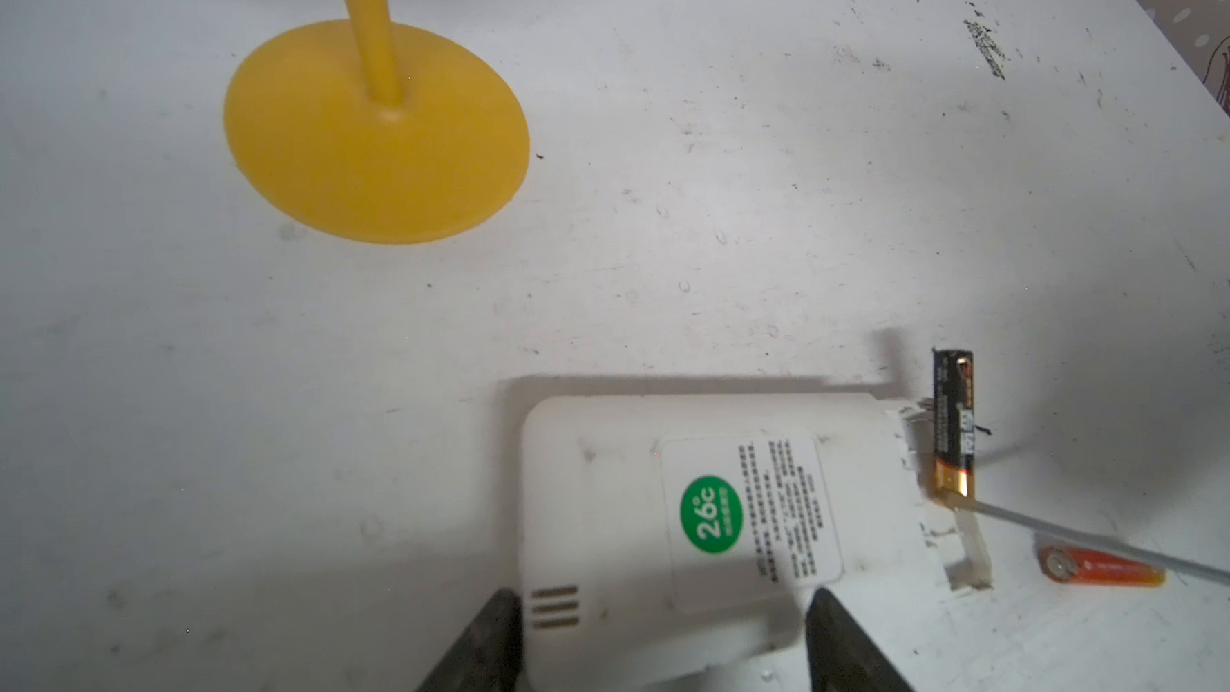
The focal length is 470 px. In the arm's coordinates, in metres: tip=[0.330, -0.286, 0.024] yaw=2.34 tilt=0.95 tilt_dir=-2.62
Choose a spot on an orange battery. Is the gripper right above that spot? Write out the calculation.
Orange battery: at (1075, 565)
Spot straight below the gripper: (656, 613)
Error right in the picture ≈ 0.134 m
Error up in the picture ≈ 0.007 m
Picture right, in the arm's axes = (cos(yaw), sin(yaw)) = (cos(2.34), sin(2.34)) = (-0.696, 0.718)
Picture up, in the arm's axes = (-sin(yaw), cos(yaw)) = (-0.718, -0.696)
Move = error right * picture right + error up * picture up = 0.134 * (-0.696, 0.718) + 0.007 * (-0.718, -0.696) = (-0.098, 0.091) m
Target = tip + move = (0.330, -0.286) + (-0.098, 0.091) = (0.232, -0.195) m
Length of the move = sqrt((-0.098)^2 + 0.091^2) = 0.134 m
Lined up (within 0.02 m)? 0.134 >= 0.02, so no
